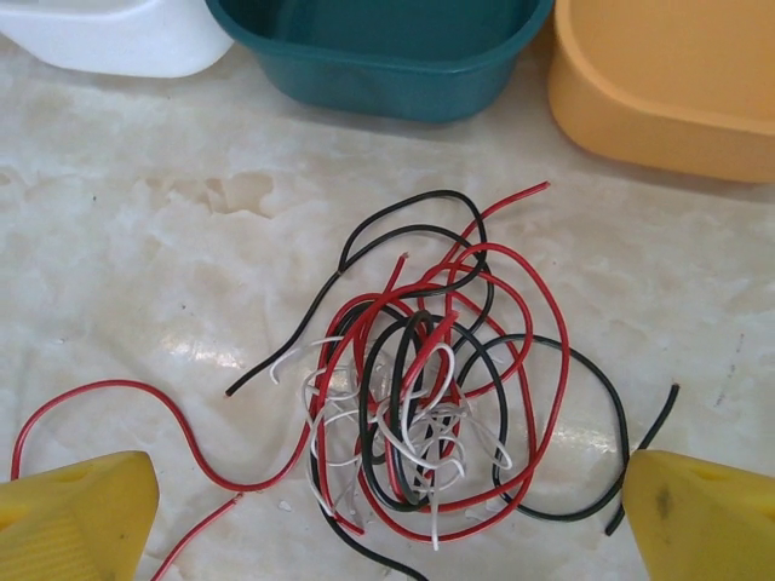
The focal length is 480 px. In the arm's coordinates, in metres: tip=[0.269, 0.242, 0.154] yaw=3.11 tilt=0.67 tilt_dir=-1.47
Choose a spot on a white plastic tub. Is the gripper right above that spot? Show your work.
White plastic tub: pixel (114, 36)
Spot straight below the gripper: (419, 431)
Offset right in the picture ≈ -0.141 m
Offset up in the picture ≈ 0.187 m
Picture right, in the arm's axes = (cos(yaw), sin(yaw)) = (cos(3.11), sin(3.11)) = (-1.000, 0.032)
Picture up, in the arm's axes = (-sin(yaw), cos(yaw)) = (-0.032, -1.000)
Move = offset right · picture right + offset up · picture up = -0.141 · (-1.000, 0.032) + 0.187 · (-0.032, -1.000) = (0.135, -0.192) m
Target = tip + move = (0.269, 0.242) + (0.135, -0.192) = (0.404, 0.050) m
Distance to move = √(0.135² + (-0.192)²) = 0.235 m
Lined up (within 0.02 m)? 0.235 ≥ 0.02, so no
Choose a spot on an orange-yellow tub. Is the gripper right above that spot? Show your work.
Orange-yellow tub: pixel (662, 84)
Spot straight below the gripper: (419, 431)
Offset right in the picture ≈ 0.136 m
Offset up in the picture ≈ 0.181 m
Picture right, in the arm's axes = (cos(yaw), sin(yaw)) = (cos(3.11), sin(3.11)) = (-1.000, 0.032)
Picture up, in the arm's axes = (-sin(yaw), cos(yaw)) = (-0.032, -1.000)
Move = offset right · picture right + offset up · picture up = 0.136 · (-1.000, 0.032) + 0.181 · (-0.032, -1.000) = (-0.142, -0.177) m
Target = tip + move = (0.269, 0.242) + (-0.142, -0.177) = (0.127, 0.065) m
Distance to move = √((-0.142)² + (-0.177)²) = 0.227 m
Lined up (within 0.02 m)? 0.227 ≥ 0.02, so no
